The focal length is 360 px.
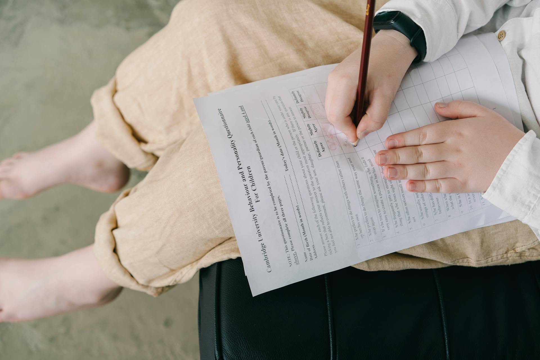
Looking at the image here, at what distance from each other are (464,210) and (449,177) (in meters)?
0.06

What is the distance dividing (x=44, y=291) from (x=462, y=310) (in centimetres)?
70

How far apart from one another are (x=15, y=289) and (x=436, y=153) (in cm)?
77

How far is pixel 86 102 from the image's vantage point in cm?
107

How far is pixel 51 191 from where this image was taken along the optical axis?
3.28ft

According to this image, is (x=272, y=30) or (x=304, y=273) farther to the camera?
(x=272, y=30)

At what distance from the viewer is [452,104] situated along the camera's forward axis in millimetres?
484

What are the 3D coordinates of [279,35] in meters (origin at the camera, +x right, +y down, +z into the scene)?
(0.01, -0.23, 0.58)

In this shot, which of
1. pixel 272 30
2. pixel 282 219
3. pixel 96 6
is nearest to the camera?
pixel 282 219

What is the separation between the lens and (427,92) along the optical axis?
506mm

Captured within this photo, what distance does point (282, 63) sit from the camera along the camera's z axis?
1.90 ft

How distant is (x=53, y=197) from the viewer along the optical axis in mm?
999

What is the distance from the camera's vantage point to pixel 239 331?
18.5 inches

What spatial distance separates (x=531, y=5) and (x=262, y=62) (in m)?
0.40

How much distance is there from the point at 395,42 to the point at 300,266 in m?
0.33

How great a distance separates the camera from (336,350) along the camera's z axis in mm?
475

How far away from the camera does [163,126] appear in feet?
2.10

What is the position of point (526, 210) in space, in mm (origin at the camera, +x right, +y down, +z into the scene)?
(315, 37, 446)

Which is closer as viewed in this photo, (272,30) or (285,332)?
(285,332)

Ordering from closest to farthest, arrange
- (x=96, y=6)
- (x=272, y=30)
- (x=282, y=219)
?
(x=282, y=219) → (x=272, y=30) → (x=96, y=6)

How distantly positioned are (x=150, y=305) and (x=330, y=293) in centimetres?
59

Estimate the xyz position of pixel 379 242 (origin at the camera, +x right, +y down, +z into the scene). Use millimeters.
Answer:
(142, 81, 469)

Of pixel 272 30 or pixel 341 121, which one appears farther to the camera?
pixel 272 30
